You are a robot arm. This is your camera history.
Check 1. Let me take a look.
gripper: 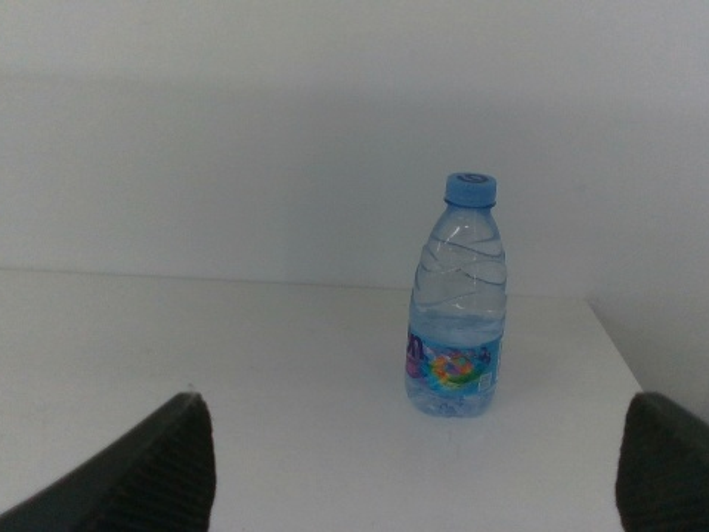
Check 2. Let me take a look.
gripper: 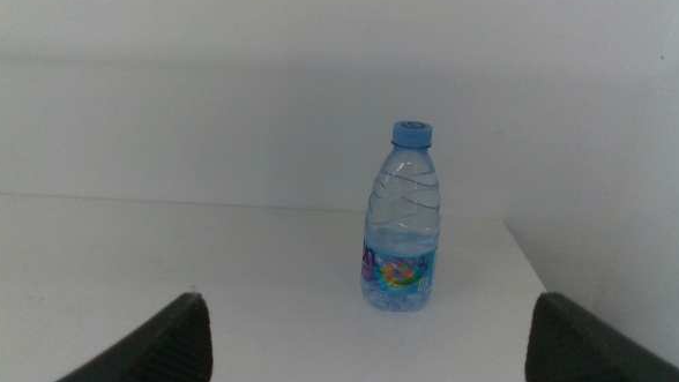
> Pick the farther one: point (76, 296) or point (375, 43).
point (375, 43)
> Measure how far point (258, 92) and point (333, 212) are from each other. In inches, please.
~7.0 inches
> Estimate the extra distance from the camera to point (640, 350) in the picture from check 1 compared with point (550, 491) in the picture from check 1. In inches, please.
~10.8 inches
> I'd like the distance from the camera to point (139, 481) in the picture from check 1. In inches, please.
~3.5 inches
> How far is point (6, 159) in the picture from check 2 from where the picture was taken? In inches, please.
~24.9 inches
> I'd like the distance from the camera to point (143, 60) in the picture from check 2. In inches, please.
~23.2 inches
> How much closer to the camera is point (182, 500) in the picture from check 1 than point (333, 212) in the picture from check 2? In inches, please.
22.3 inches
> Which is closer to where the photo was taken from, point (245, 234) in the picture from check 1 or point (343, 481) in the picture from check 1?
point (343, 481) in the picture from check 1
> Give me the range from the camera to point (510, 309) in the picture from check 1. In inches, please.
~25.2 inches
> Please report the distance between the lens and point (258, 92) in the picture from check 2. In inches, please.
~23.8 inches
